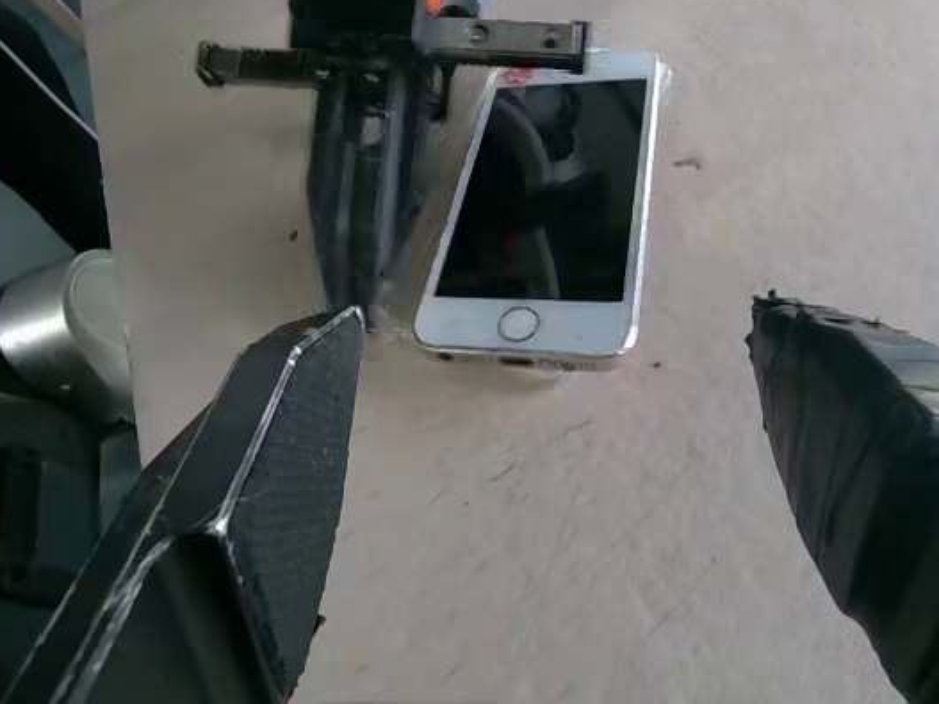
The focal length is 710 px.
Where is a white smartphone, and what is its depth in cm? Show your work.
Pixel: (535, 284)
Edges: (455, 197), (647, 214)
Apparent size = √((647 − 455)² + (214 − 197)²) = 193 px
Physical size ≈ 5.6 cm
Distance from the camera = focal length × physical size ÷ apparent size = 710 × 5.6 ÷ 193 = 20.6 cm
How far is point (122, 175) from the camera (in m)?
0.254
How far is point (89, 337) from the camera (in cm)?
34.1
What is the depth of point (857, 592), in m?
0.074
